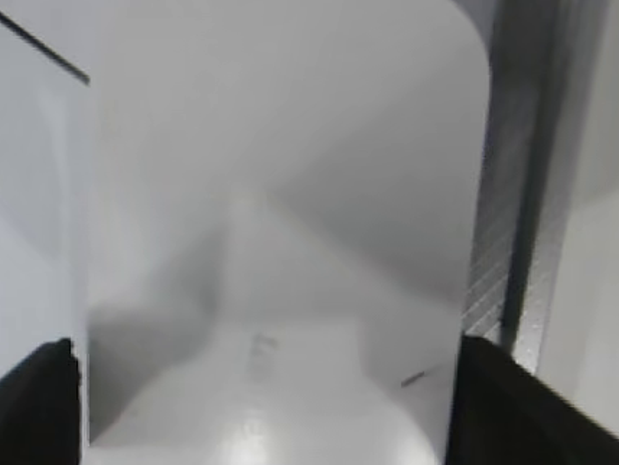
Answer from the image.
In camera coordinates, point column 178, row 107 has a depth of 4.1 inches.
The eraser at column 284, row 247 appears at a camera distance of 4.2 inches.
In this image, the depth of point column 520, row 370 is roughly 4.1 inches.
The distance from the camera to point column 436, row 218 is 4.2 inches.
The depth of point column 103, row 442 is 4.5 inches.
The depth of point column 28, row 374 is 3.9 inches.
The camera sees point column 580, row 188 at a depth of 5.6 inches.
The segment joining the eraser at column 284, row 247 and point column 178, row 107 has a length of 1.0 inches.
